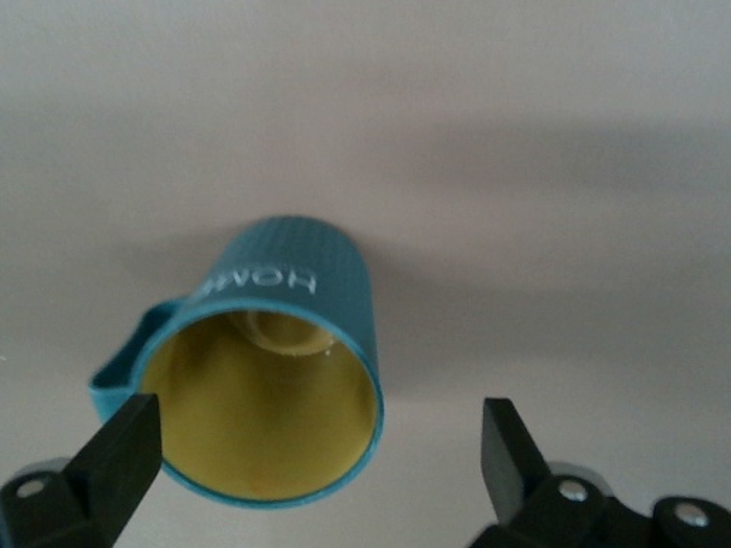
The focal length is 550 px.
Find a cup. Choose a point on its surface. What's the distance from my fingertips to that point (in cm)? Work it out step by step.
Where the fingertips would meet: at (327, 409), depth ≈ 16.4 cm
Cup: at (257, 363), depth ≈ 26.5 cm
Forward = object depth − fingertip depth = 26.5 − 16.4 = 10.1 cm
Right of the fingertips ≈ -4.1 cm
Down from the fingertips ≈ 1.4 cm
Distance = √(forward² + right² + down²) = √(10.1² + (-4.1)² + 1.4²) = 11.0 cm
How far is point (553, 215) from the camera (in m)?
0.257
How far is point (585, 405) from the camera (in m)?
0.288
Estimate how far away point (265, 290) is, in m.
0.183
